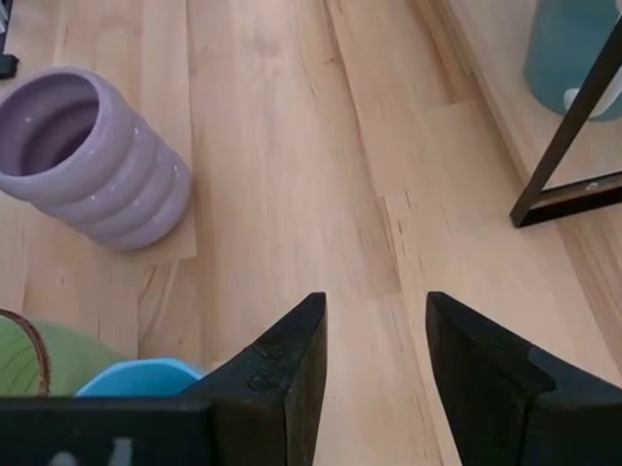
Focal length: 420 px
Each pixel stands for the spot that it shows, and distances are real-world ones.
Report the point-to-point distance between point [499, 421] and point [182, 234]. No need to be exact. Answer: Roughly 29 centimeters
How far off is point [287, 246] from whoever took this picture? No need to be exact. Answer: Roughly 31 centimeters
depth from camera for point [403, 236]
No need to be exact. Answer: Roughly 29 centimeters
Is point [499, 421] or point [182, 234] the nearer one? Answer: Point [499, 421]
